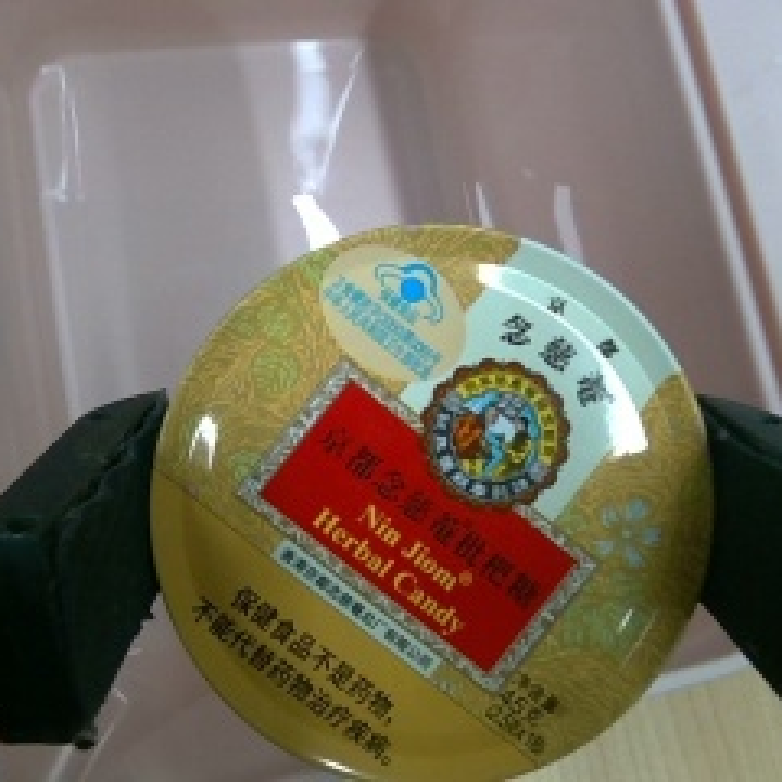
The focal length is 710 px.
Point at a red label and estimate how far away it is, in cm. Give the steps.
Location: (464, 562)
Edge pixels: (306, 438), (530, 617)
Apparent span = sqrt((530 - 306)^2 + (617 - 438)^2) = 287 px
Actual span: about 3.3 cm
Distance from the camera = focal length * actual span / apparent span = 710 * 3.3 / 287 = 8.2 cm
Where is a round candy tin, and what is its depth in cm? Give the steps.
Location: (431, 500)
Edge pixels: (154, 501), (708, 501)
Apparent span = 708 - 154 = 554 px
Actual span: about 6.4 cm
Distance from the camera = focal length * actual span / apparent span = 710 * 6.4 / 554 = 8.2 cm
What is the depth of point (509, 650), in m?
0.08
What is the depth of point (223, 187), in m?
0.25
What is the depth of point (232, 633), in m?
0.08
